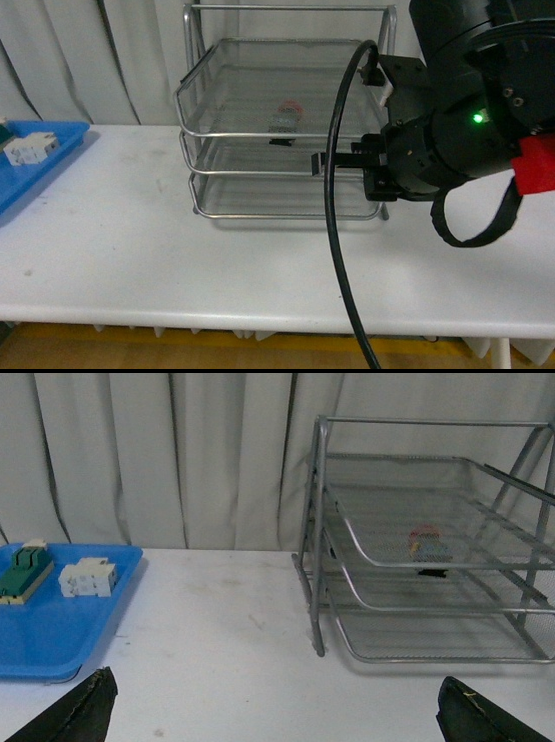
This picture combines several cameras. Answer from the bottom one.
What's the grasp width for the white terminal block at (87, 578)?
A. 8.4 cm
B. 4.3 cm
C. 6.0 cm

A

